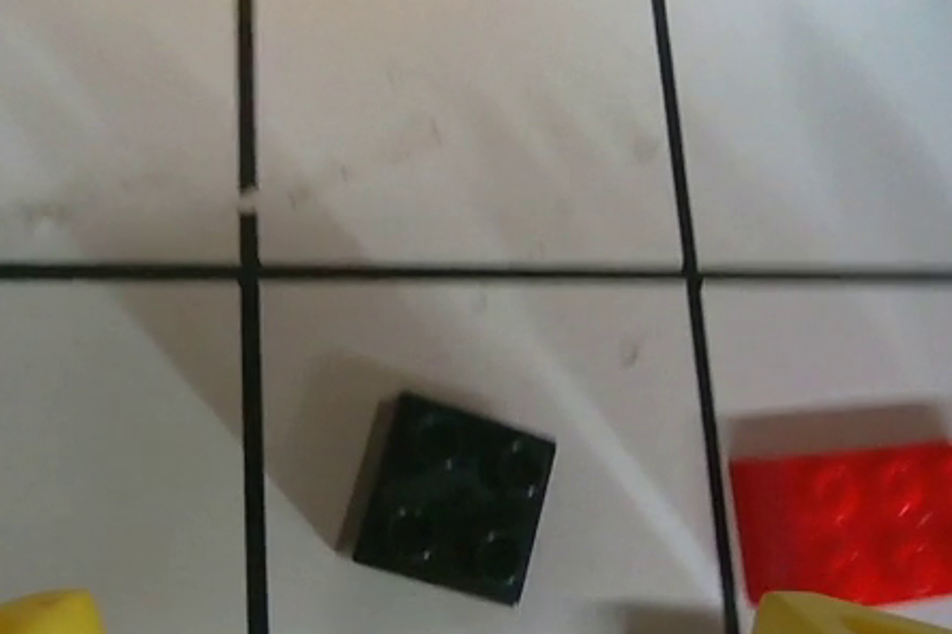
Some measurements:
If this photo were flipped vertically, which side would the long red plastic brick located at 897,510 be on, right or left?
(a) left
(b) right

b

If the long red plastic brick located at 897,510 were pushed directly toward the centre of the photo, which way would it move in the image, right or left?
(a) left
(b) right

a

